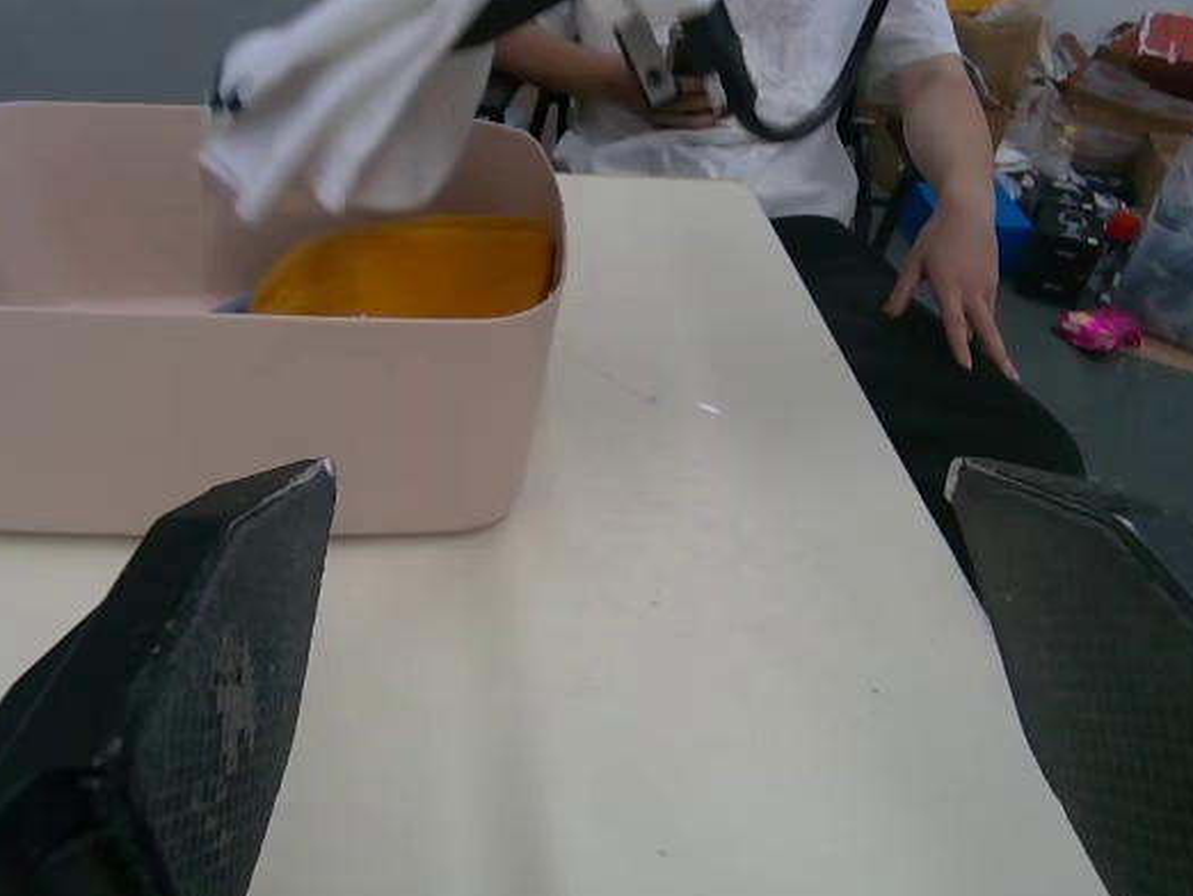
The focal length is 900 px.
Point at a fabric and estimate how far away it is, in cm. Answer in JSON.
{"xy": [348, 101], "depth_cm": 24.6}
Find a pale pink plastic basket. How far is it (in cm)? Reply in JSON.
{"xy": [49, 195], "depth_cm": 37.9}
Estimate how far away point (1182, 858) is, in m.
0.065
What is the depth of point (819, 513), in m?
0.346
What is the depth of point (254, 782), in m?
0.072
